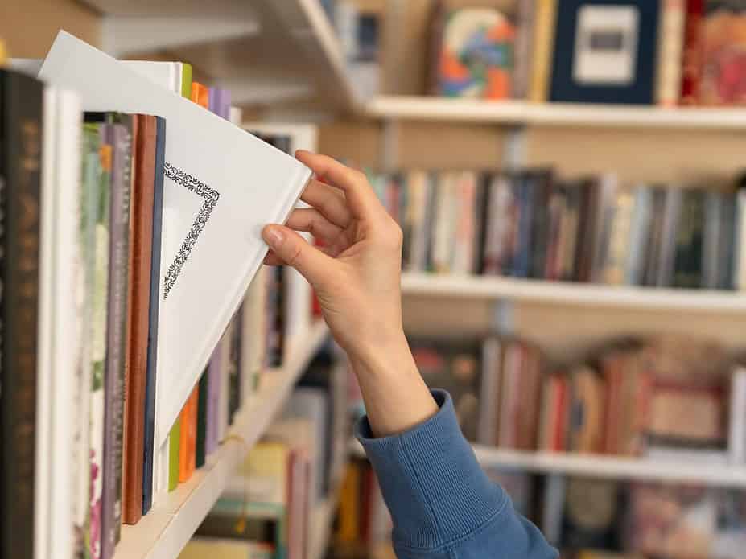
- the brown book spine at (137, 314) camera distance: 0.727 metres
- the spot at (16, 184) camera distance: 0.566 metres
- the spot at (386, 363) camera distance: 0.922 metres
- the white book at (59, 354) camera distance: 0.609 metres
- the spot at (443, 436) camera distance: 0.947 metres
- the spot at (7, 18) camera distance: 1.059 metres
